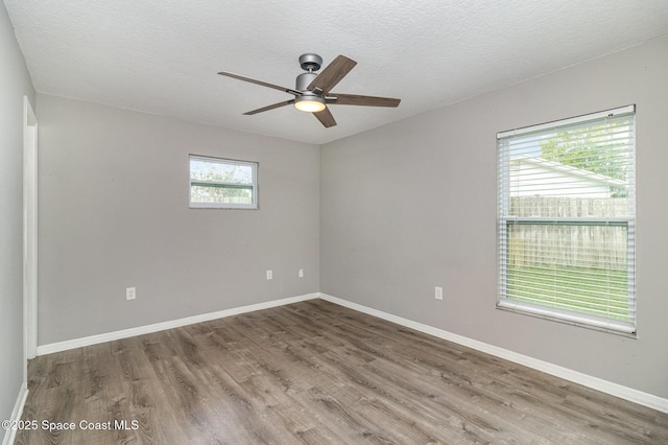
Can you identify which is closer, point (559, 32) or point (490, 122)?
point (559, 32)

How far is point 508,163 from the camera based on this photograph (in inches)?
115

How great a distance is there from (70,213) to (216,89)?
6.30ft

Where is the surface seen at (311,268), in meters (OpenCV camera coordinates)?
(-0.36, 0.75, 5.07)

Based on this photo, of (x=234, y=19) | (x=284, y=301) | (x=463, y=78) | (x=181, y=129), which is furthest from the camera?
(x=284, y=301)

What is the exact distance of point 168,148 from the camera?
3.73 meters

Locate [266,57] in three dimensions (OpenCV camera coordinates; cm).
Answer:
(-50, -123, 236)

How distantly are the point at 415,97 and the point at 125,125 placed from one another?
3115 millimetres

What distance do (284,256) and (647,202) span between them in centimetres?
393

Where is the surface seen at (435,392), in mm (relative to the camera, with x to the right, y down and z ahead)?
(755, 1258, 2340)

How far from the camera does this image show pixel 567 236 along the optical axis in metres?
2.61

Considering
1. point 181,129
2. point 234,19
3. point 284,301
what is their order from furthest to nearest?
point 284,301, point 181,129, point 234,19

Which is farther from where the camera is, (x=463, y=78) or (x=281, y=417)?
(x=463, y=78)

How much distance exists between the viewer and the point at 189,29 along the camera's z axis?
2.03 m

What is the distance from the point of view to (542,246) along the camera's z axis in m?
2.76

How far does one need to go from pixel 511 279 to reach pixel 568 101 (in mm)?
1558

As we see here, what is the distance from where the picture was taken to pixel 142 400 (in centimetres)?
224

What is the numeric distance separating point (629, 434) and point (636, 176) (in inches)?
65.3

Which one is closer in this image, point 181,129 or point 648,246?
point 648,246

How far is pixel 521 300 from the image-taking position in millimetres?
2867

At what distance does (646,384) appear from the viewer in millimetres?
2166

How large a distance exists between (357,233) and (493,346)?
2.15 m

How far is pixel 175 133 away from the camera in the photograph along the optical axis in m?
3.78
